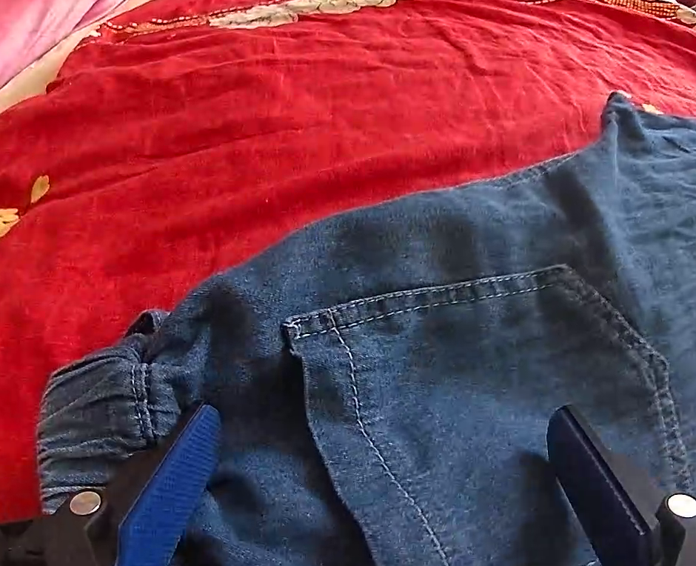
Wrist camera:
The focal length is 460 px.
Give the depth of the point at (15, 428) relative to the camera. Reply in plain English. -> About 129 millimeters from the camera.
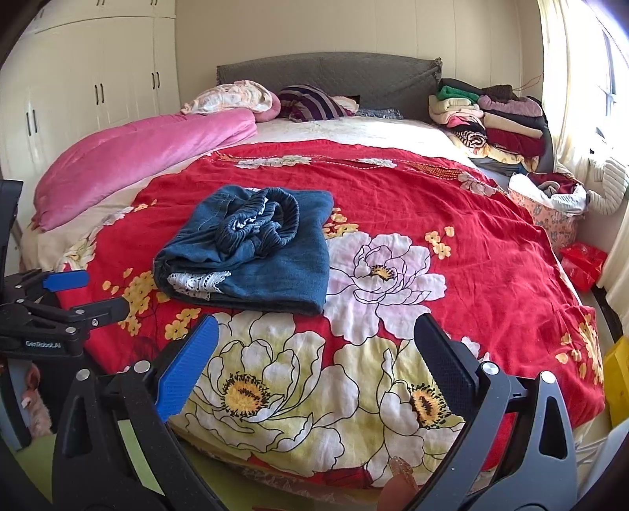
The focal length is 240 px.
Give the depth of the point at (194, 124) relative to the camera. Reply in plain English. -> About 808 millimeters from the camera.
